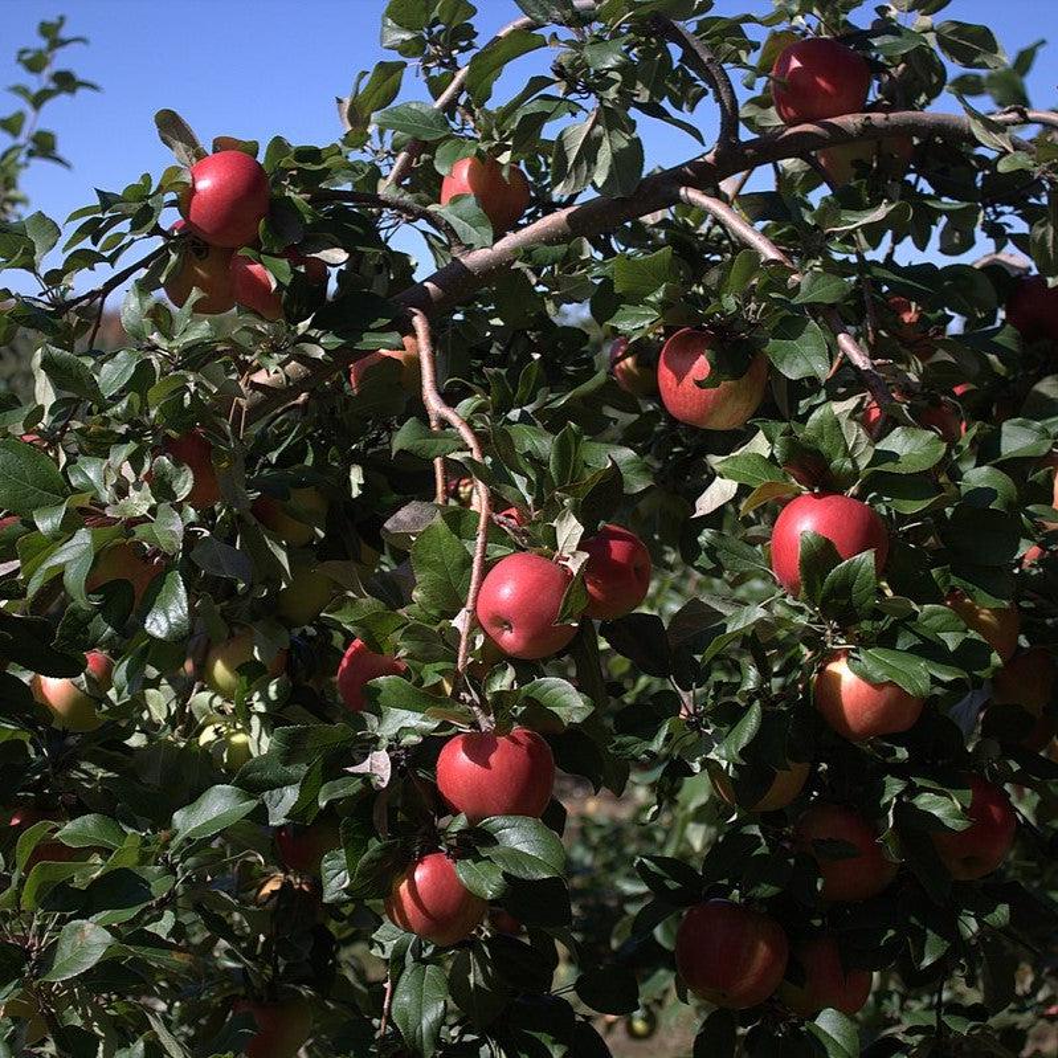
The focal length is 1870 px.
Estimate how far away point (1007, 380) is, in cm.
175.2
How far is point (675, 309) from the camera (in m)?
1.422
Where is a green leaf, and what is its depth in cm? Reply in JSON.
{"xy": [78, 950], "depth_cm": 124.2}
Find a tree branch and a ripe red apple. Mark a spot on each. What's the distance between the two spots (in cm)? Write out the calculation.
Tree branch: at (480, 489), depth ≈ 129.2 cm
Ripe red apple: at (495, 773), depth ≈ 122.1 cm
Offset across the image ≈ 18.8 cm
Depth offset = 129.2 - 122.1 = 7.1 cm
Straight-line distance = √(offset across the image² + depth offset²) = √(18.8² + 7.1²) = 20.1 cm
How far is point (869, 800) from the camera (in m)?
1.436
